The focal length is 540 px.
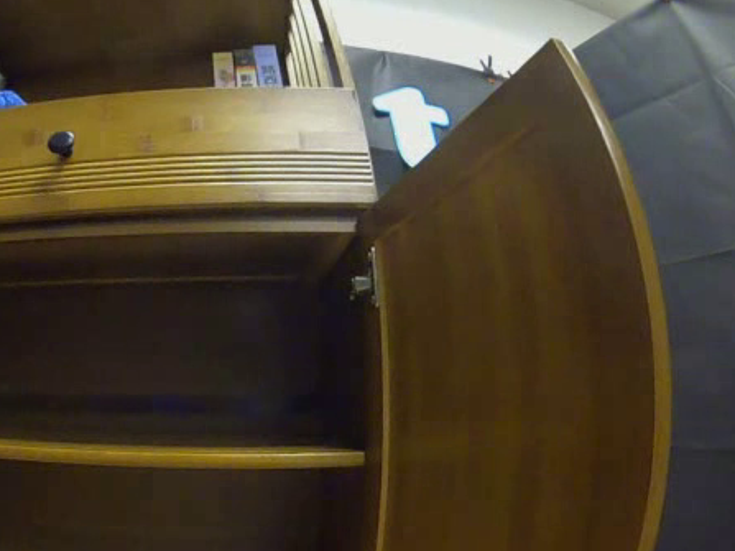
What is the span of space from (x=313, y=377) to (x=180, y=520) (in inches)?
13.27

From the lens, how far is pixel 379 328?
17.33 inches

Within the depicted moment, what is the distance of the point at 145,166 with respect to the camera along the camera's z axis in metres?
0.440

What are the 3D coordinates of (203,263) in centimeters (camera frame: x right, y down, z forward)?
(-19.3, -1.7, 60.0)

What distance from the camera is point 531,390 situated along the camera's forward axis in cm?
25.7

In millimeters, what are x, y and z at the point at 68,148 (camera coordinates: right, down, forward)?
(-261, -142, 414)

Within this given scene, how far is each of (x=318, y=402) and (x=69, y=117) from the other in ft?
1.930

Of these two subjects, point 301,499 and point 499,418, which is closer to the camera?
point 499,418

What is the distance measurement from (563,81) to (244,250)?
39.3 centimetres

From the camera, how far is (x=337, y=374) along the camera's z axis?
0.588m

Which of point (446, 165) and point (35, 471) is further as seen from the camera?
point (35, 471)

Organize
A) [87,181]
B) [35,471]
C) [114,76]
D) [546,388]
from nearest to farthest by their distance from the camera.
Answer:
[546,388], [87,181], [35,471], [114,76]

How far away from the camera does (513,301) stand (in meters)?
0.280

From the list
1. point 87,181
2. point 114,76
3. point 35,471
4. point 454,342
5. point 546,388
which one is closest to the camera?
point 546,388

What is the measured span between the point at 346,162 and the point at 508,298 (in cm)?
26.2

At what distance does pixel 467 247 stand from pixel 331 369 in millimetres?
345

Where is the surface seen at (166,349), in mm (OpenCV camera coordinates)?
(-307, 129, 760)

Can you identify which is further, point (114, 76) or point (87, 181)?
point (114, 76)

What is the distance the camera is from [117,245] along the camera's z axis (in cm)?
47.5

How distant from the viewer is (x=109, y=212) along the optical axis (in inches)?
16.45

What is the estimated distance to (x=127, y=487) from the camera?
697 mm

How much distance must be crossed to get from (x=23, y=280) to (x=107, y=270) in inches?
6.32

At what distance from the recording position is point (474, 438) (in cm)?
30.2
